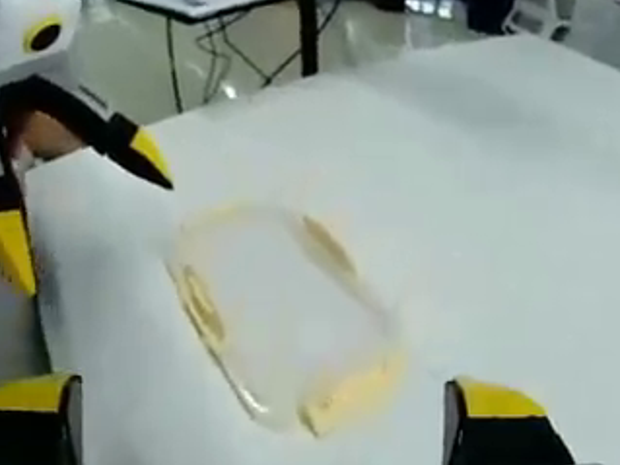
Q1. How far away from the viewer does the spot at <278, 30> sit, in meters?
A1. The camera is 3.175 meters from the spot at <278, 30>.

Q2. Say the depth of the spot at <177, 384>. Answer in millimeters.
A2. Its depth is about 228 millimeters.

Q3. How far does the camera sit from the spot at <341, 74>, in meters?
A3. 0.603 meters or so.

